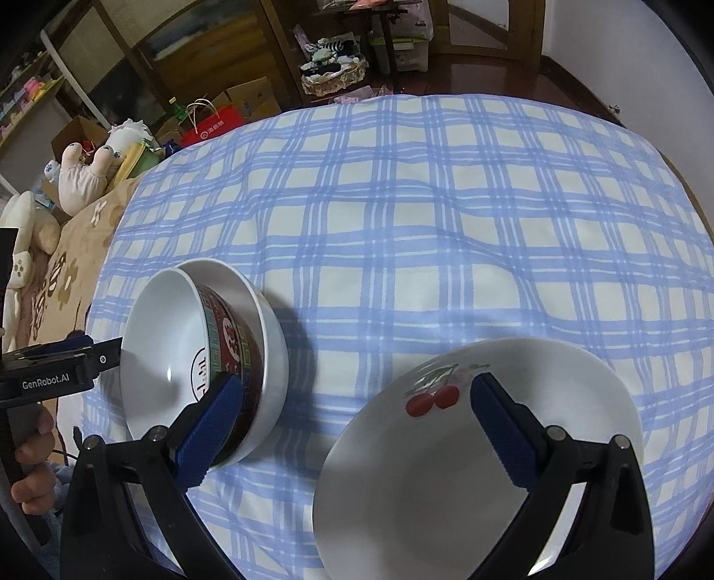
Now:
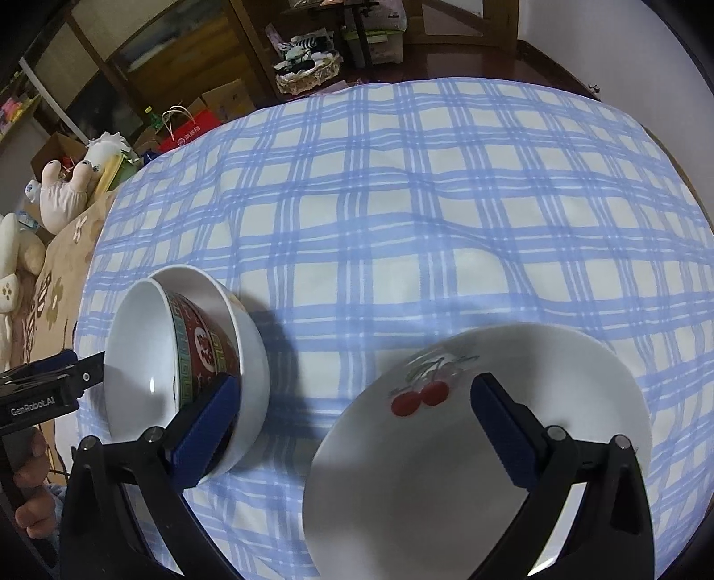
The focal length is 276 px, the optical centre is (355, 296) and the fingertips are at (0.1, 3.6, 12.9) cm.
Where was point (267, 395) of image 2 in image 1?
[285, 390]
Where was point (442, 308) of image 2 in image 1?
[457, 319]
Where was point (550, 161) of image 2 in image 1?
[568, 184]
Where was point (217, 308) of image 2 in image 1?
[243, 302]
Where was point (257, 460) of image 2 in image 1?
[269, 452]
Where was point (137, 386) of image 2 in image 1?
[153, 372]
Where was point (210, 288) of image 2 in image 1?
[238, 283]
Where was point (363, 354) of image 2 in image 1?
[382, 356]
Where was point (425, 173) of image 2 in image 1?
[449, 189]
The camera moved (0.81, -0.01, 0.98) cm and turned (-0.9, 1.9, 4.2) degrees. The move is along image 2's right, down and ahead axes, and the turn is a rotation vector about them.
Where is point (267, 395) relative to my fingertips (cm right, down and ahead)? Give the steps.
In image 1: (285, 390)
Lens distortion: too large to triangulate
Depth by eye ≈ 13.5 cm
Right of the camera ≈ -4.7 cm
Down from the camera ≈ 5.3 cm
Offset = (right, down, depth) - fingertips = (-4.7, 5.3, 13.5) - (0.1, 3.6, 12.9) = (-4.8, 1.7, 0.6) cm
Between the fingers? maybe
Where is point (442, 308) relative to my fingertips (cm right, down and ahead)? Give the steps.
In image 1: (457, 319)
Lens distortion: small
Without the rotation = (457, 319) rotated by (0.9, -1.9, -4.2) degrees = (448, 307)
Parallax in x = 448 - 442 = 6 px, too small to triangulate
Depth by eye ≈ 14.8 cm
Right of the camera = (x - centre x) × depth / focal length = (442 - 355) × 14.8 / 276 = 4.7 cm
Down from the camera = (y - centre y) × depth / focal length = (308 - 296) × 14.8 / 276 = 0.6 cm
Offset = (right, down, depth) - fingertips = (4.7, 0.6, 14.8) - (0.1, 3.6, 12.9) = (4.6, -3.0, 1.9) cm
Between the fingers? no
